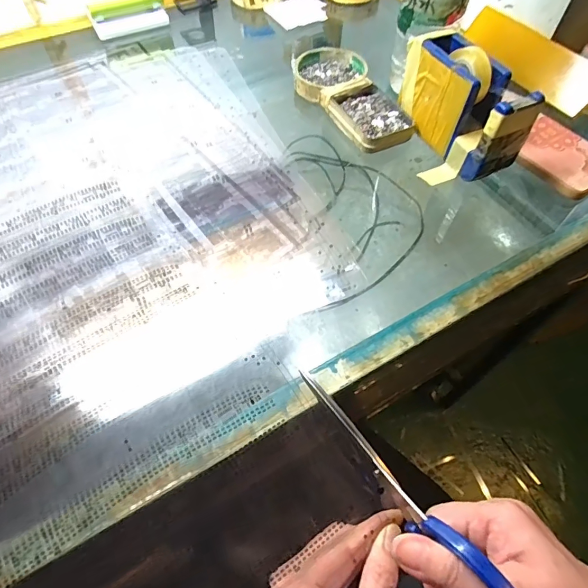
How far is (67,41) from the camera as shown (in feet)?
1.953

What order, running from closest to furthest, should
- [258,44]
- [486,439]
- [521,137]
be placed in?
[521,137] < [258,44] < [486,439]

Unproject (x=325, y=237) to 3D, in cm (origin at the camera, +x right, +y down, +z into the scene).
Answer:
(4.5, -8.1, 57.7)

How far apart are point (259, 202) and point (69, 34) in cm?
47.1

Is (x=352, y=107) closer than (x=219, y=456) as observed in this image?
No

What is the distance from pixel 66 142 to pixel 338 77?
31.3 cm

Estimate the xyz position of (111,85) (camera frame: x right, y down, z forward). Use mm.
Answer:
(-218, -250, 482)

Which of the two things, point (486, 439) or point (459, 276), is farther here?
point (486, 439)

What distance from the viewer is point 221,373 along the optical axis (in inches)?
11.26

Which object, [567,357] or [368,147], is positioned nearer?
[368,147]

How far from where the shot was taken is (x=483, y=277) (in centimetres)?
34.0

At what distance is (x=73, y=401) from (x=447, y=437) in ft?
3.233

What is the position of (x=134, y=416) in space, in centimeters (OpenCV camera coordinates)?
(-10.6, 8.2, 26.8)

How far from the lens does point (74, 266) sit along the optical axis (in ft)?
1.095

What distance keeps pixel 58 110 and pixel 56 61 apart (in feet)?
0.721

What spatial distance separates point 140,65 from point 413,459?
1000mm

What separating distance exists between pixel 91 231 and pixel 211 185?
0.116 metres

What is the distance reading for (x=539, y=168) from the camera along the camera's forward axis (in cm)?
39.5

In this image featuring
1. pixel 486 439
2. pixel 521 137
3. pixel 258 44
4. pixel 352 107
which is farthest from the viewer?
pixel 486 439

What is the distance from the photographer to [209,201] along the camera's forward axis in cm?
37.4

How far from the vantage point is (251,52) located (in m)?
0.822

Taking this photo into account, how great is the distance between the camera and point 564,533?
925 millimetres

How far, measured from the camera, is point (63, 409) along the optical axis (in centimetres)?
26.3
